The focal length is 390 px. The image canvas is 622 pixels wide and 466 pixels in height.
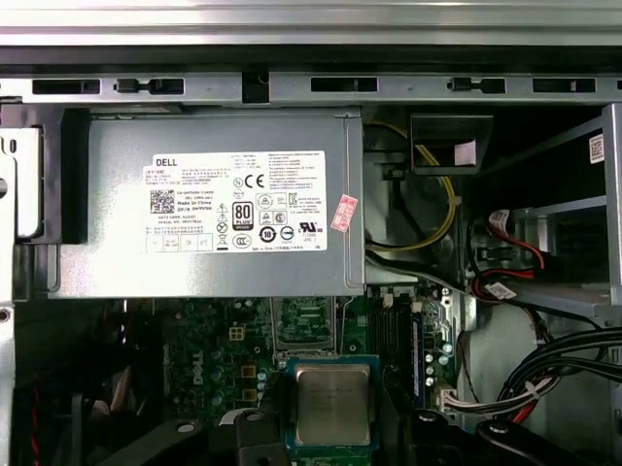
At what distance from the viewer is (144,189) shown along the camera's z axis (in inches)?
6.38

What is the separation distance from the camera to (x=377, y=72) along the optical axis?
0.16m

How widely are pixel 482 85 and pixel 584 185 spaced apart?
0.08 meters

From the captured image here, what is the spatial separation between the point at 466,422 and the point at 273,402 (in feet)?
0.71

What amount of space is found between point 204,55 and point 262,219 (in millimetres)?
69

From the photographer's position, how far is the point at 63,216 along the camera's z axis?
15.2cm

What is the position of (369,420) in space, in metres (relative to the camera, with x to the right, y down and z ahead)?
(0.024, 0.071, 0.150)

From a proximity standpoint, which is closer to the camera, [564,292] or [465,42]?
[465,42]

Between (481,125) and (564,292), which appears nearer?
(481,125)

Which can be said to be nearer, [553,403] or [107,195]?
[107,195]

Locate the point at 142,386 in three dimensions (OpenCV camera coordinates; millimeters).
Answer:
(-102, 91, 234)

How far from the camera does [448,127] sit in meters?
0.17

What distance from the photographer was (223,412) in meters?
0.30

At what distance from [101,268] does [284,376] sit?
88 millimetres

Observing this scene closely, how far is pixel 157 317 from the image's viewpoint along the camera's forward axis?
0.28 meters

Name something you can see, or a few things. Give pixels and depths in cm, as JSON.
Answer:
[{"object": "white label", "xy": [214, 198], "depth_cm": 16.3}, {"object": "socket", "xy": [302, 320], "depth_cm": 30.2}, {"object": "cpu", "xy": [333, 403], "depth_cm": 15.1}]

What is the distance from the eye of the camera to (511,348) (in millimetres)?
319

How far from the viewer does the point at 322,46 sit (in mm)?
151
